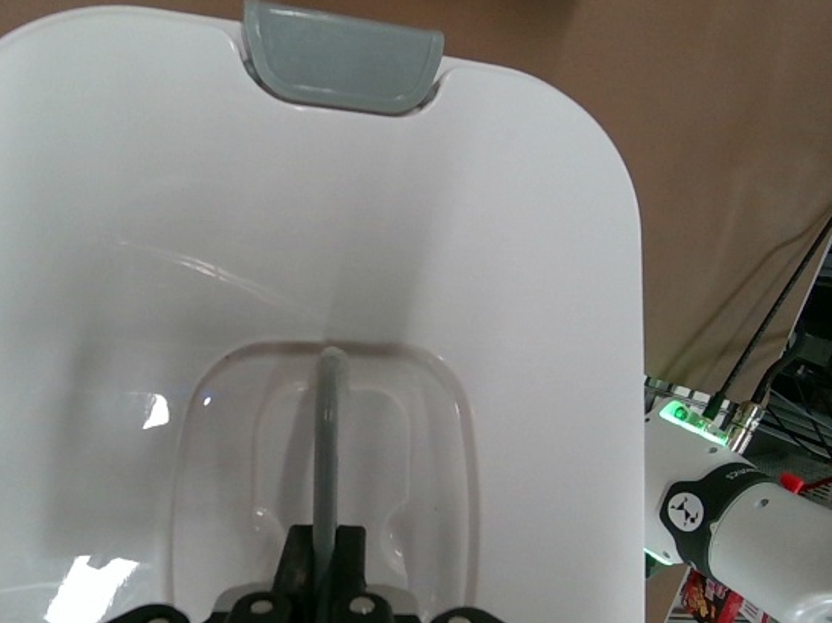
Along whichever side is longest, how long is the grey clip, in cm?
5.7cm
